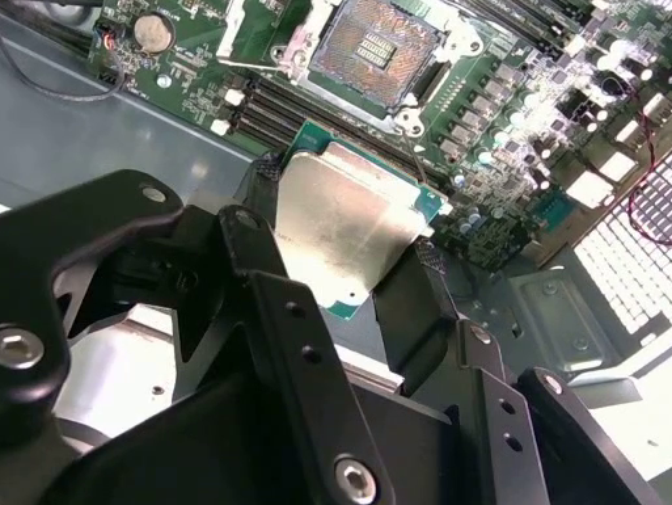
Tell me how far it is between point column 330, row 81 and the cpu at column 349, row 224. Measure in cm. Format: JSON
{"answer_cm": 17}
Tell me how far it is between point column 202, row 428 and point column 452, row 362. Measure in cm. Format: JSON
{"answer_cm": 6}
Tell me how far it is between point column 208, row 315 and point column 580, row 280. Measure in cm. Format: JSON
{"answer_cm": 27}
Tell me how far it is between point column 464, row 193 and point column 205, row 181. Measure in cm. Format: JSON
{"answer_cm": 17}
